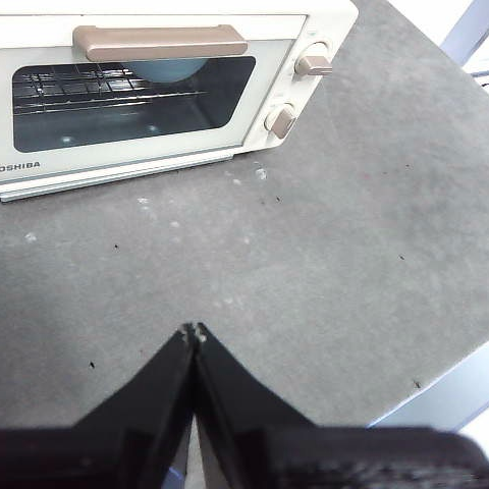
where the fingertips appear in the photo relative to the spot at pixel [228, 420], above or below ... above
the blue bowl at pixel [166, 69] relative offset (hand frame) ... 2.4 cm left / 7.3 cm up / 32.7 cm forward
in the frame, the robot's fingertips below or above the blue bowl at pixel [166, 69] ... below
